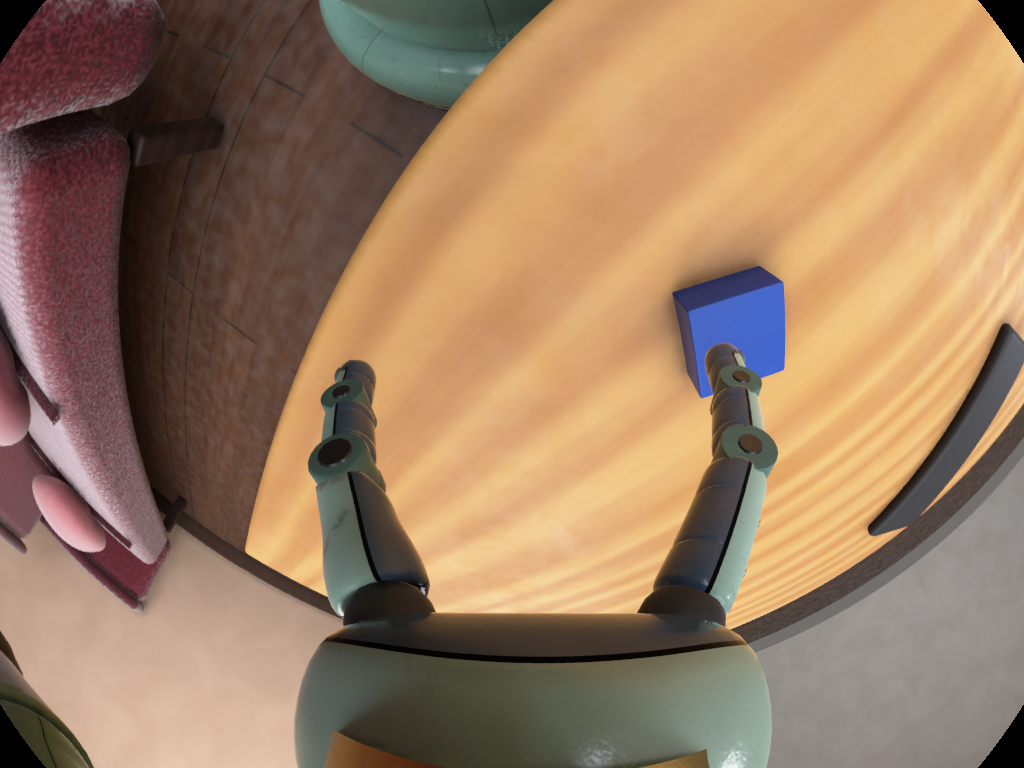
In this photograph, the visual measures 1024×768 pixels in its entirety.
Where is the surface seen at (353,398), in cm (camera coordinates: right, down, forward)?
(-3.6, 0.3, 7.8)

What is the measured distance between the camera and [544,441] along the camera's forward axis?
19.0 centimetres

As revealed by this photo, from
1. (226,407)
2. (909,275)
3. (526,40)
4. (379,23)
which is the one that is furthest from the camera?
(226,407)

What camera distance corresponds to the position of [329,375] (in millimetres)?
174

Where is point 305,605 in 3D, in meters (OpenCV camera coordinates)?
(-1.296, 1.390, 1.732)

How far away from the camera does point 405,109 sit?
0.456m

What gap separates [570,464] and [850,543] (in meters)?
0.418

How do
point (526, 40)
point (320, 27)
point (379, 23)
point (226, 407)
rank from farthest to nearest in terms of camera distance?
point (226, 407)
point (320, 27)
point (379, 23)
point (526, 40)

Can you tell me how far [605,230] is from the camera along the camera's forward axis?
125 millimetres

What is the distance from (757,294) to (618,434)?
0.100m

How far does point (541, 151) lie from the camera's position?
110mm

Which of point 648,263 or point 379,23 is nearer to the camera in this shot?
point 648,263

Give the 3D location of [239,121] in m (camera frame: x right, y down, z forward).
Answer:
(-0.533, -0.513, 0.435)

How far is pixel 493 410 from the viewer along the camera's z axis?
0.180 metres

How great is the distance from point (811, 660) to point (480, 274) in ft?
16.929

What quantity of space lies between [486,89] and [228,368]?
1.044 m

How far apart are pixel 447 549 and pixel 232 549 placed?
229.0 centimetres

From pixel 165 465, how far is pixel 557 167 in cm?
209.6

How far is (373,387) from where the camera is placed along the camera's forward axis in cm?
9.3

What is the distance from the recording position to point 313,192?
0.537 metres

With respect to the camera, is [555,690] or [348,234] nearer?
[555,690]

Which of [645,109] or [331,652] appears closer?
[331,652]

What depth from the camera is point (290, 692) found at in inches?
50.22
